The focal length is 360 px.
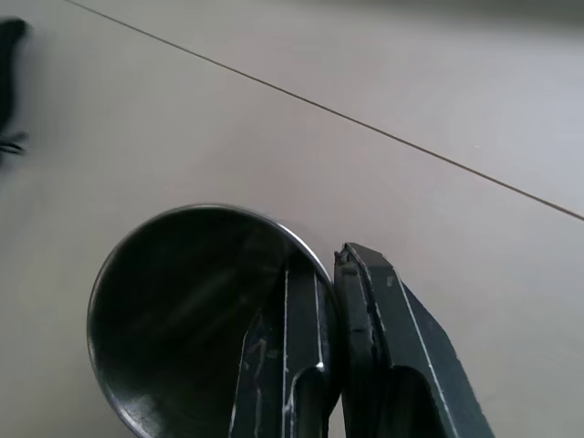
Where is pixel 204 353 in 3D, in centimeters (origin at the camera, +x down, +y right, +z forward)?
(4.1, -2.5, 10.9)

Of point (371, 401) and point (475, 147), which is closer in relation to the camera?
point (371, 401)

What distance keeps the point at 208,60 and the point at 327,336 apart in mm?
276

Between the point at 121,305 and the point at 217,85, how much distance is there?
217 millimetres

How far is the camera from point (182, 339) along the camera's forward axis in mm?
107

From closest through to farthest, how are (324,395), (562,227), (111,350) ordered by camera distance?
(324,395)
(111,350)
(562,227)

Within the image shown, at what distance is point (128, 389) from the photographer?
0.297ft

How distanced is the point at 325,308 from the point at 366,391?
1.6cm

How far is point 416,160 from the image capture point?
0.23 metres

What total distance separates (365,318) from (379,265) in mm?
15

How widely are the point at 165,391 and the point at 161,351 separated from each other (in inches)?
0.41

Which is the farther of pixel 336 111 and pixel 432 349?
pixel 336 111

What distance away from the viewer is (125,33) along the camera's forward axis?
0.31 m

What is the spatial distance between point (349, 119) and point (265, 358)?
8.30 inches

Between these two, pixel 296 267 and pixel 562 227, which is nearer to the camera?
pixel 296 267

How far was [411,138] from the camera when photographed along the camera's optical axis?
23.2 centimetres

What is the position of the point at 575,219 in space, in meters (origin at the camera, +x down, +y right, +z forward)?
(-0.001, 0.159, 0.197)

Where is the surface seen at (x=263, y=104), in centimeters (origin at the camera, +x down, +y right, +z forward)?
(-8.3, -1.7, 25.8)

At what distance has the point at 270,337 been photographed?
6.4cm

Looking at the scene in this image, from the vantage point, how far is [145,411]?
0.293ft

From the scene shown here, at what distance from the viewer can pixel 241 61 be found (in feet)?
0.91

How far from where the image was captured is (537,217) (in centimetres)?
20.0

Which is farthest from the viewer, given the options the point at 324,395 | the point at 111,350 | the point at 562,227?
the point at 562,227
